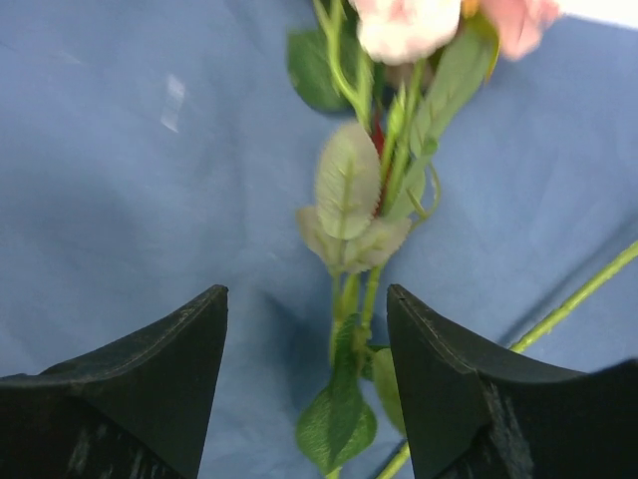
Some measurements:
1. How distant is the pink rose at pixel (400,32) from the gripper fingertips?
The fingertips are 93 mm from the pink rose at pixel (400,32).
2. State the distance between the gripper fingertips and the blue sheet at pixel (145,195).
90 mm away.
3. Euclidean distance, fingertips → the big green leaf at pixel (309,69)?
90 mm, roughly.
